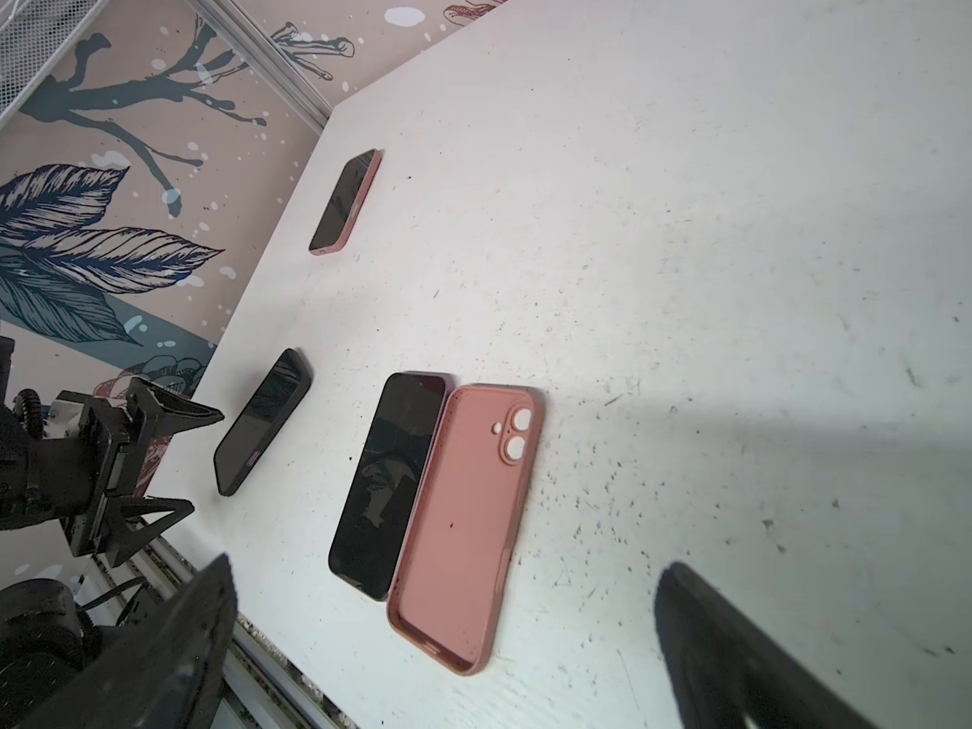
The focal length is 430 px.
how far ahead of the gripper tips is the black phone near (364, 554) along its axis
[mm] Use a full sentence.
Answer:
In the pointing direction, the distance still to close between the jaws and the black phone near (364, 554) is 146 mm.
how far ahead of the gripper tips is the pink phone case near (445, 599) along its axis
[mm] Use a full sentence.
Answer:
In the pointing direction, the distance still to close between the jaws and the pink phone case near (445, 599) is 103 mm.
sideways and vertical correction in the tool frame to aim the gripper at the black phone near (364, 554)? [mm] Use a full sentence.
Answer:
It's 54 mm to the left and 176 mm down in the gripper's frame.
